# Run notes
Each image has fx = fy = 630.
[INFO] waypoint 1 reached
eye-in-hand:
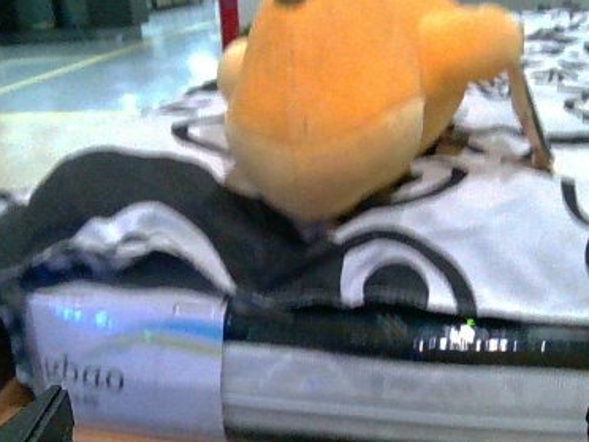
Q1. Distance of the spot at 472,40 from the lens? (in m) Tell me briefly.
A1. Depth: 0.369 m.

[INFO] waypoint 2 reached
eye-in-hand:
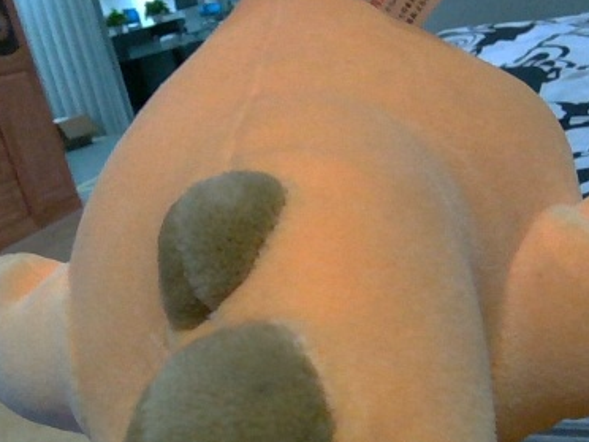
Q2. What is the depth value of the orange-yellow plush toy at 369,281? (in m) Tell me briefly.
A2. Approximately 0.070 m.

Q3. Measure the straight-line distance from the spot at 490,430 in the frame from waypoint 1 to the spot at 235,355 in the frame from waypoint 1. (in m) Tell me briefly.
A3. Around 0.129 m, point to point.

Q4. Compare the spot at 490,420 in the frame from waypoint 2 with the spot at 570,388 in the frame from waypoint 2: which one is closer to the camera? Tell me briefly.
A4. the spot at 490,420 in the frame from waypoint 2

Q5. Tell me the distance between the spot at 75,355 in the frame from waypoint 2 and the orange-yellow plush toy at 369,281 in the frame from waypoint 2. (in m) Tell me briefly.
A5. 0.076 m

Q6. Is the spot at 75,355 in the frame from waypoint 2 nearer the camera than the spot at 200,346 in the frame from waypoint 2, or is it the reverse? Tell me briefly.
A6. I'd say the spot at 200,346 in the frame from waypoint 2.

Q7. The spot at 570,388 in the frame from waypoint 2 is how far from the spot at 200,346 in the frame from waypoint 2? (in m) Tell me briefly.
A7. Roughly 0.079 m.

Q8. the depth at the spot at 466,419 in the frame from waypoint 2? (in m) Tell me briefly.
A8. It's about 0.068 m away.

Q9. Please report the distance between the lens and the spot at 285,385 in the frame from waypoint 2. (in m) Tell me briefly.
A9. 0.062 m or so.

